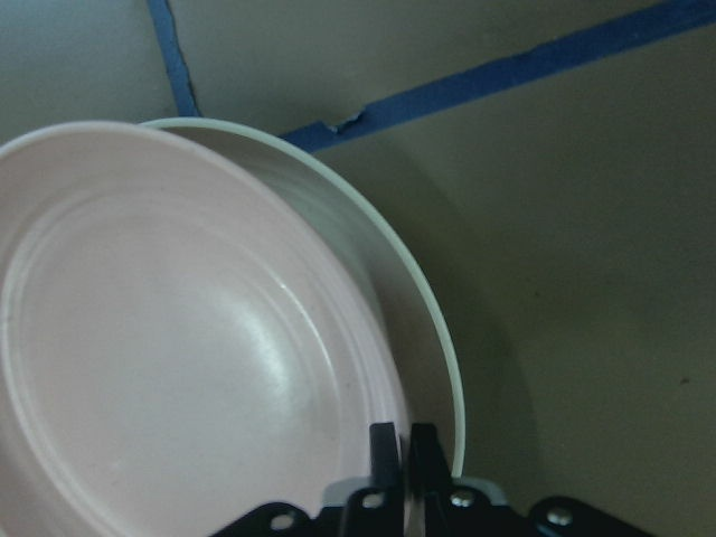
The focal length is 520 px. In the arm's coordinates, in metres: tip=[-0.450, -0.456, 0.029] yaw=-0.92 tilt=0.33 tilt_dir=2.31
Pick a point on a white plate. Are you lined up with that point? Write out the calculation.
White plate: pixel (199, 369)
Going straight down, the gripper lands at: (428, 407)
Gap right in the picture ≈ -0.079 m
Gap up in the picture ≈ 0.019 m
Picture right, in the arm's axes = (cos(yaw), sin(yaw)) = (cos(-0.92), sin(-0.92)) = (0.606, -0.796)
Picture up, in the arm's axes = (-sin(yaw), cos(yaw)) = (0.796, 0.606)
Move = gap right × picture right + gap up × picture up = -0.079 × (0.606, -0.796) + 0.019 × (0.796, 0.606) = (-0.033, 0.074) m
Goal = tip + move = (-0.450, -0.456) + (-0.033, 0.074) = (-0.483, -0.382) m
Length of the move = √((-0.033)² + 0.074²) = 0.081 m
Lined up (within 0.02 m)? 0.081 ≥ 0.02, so no
